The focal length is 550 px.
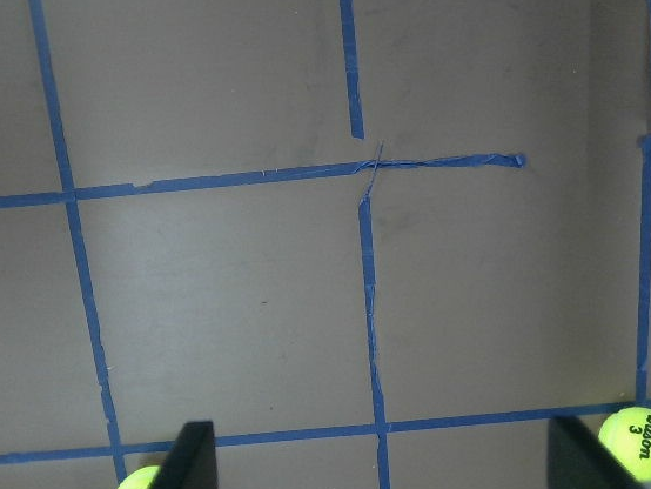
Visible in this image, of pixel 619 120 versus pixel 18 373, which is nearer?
pixel 619 120

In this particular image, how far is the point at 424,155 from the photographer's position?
446 millimetres

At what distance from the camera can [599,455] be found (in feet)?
0.398

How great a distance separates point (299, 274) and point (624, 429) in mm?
301

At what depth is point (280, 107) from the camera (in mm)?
439

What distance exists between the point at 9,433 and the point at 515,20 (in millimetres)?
569

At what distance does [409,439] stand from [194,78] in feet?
1.207

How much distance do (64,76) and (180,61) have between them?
0.095 metres

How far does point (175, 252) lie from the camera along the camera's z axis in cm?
46.8

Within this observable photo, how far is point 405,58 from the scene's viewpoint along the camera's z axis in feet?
1.408

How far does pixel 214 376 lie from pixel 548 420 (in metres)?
0.306

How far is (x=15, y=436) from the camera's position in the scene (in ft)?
1.675

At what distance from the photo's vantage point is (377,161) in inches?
17.61

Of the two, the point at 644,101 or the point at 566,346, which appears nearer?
the point at 644,101

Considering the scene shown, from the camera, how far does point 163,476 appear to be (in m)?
0.118

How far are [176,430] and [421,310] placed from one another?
0.249 metres

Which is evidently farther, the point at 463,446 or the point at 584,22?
the point at 463,446

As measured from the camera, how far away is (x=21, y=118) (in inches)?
17.52

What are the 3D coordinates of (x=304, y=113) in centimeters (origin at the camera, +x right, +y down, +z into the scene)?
(-1.7, -10.6, 44.0)

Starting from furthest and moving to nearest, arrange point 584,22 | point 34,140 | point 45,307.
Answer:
point 45,307, point 34,140, point 584,22

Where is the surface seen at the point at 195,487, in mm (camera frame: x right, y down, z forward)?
(-30, 56, 127)

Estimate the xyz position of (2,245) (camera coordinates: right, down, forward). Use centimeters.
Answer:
(-27.5, 0.0, 46.9)

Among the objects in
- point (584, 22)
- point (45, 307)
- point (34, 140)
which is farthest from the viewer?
point (45, 307)
